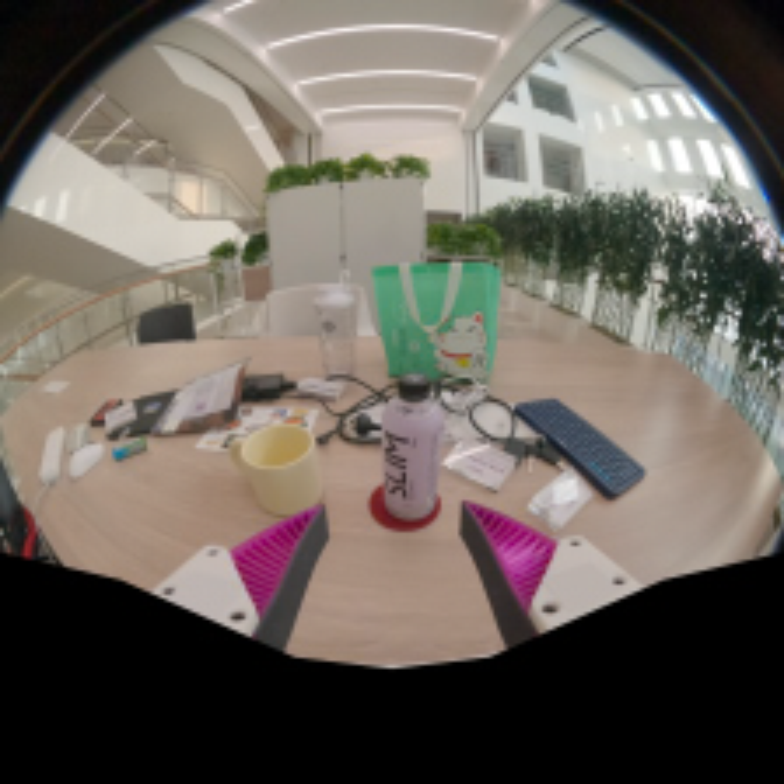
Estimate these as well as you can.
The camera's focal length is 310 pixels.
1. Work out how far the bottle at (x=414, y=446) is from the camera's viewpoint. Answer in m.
About 0.299 m from the camera.
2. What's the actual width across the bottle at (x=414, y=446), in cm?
roughly 5.4 cm
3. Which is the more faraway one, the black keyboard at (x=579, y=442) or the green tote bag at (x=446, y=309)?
Probably the green tote bag.
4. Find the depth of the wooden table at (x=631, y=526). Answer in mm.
282 mm from the camera.
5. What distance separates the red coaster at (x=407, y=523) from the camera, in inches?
Roughly 13.4 in from the viewpoint.
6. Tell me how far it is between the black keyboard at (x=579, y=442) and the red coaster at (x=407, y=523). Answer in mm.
That's roughly 328 mm.
